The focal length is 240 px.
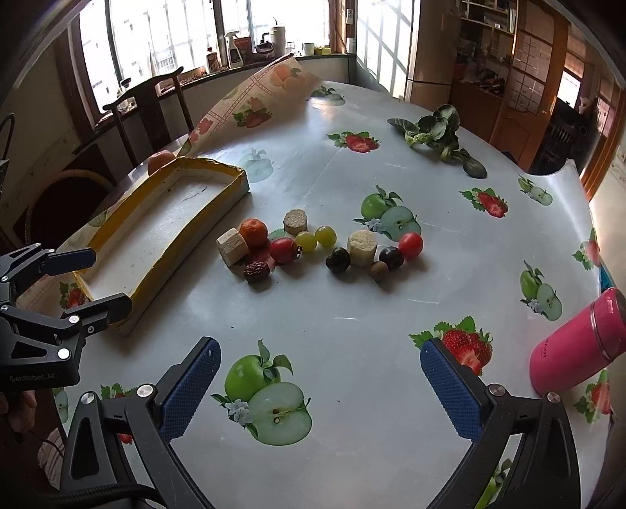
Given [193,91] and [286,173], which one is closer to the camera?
[286,173]

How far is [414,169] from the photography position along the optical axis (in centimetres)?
35.6

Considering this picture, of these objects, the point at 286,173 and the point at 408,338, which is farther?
the point at 286,173

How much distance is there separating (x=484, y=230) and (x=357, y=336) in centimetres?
24.9

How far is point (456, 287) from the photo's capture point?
0.249 m

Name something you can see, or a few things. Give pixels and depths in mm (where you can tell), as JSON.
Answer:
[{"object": "wrinkled red date", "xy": [257, 271], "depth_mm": 258}, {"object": "pink flask", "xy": [579, 345]}, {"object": "mandarin", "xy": [254, 232], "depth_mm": 278}, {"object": "green grapes", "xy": [326, 236], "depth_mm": 283}, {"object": "pale cut chunks", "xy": [233, 248], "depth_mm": 262}, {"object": "counter", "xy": [352, 309], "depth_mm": 243}]

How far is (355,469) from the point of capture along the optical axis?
14.7cm

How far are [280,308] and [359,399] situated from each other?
12.0 cm

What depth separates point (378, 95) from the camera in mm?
441

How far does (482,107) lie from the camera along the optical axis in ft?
4.156

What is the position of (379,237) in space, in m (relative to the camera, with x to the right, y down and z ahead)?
(0.077, -0.040, 0.299)

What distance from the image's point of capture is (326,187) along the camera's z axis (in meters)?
0.348

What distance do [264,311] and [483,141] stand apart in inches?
21.81

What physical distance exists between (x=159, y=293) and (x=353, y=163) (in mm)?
345

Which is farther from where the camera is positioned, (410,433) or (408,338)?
(408,338)

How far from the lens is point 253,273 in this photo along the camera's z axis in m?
0.257

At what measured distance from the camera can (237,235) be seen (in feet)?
0.875

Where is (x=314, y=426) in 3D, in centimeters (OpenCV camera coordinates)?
(-0.4, 13.1, 17.2)
